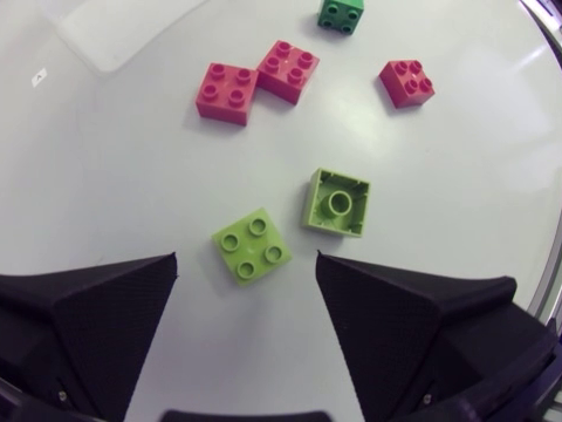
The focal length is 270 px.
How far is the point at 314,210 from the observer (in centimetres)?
14.7

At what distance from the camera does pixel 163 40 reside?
0.160 metres

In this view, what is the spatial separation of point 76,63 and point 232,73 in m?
0.148

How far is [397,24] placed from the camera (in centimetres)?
19.2

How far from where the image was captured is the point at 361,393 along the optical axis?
7.2cm

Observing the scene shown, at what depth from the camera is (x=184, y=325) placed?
0.143 meters

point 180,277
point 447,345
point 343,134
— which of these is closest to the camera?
point 447,345

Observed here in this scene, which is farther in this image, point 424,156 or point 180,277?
point 424,156

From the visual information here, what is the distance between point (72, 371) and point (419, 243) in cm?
19.3

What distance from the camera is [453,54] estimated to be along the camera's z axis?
0.650 feet

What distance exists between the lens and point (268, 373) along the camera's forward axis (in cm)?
14.6

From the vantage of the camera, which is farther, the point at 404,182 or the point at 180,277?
the point at 404,182

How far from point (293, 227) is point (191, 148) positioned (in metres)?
0.079

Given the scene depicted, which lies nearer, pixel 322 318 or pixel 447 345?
pixel 447 345

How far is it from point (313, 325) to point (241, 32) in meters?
0.213

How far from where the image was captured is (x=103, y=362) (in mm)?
49

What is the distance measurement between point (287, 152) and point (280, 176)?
0.016 metres

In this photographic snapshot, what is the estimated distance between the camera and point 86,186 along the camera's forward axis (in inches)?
5.61

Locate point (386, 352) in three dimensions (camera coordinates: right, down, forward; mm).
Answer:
(30, 39, 62)

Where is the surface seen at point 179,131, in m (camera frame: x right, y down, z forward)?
(-0.064, -0.050, 0.155)

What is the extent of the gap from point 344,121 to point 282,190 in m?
0.065

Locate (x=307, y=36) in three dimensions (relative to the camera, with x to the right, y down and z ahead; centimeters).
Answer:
(2.5, -13.4, 17.5)

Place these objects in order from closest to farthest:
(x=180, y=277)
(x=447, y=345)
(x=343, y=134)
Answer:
(x=447, y=345) < (x=180, y=277) < (x=343, y=134)
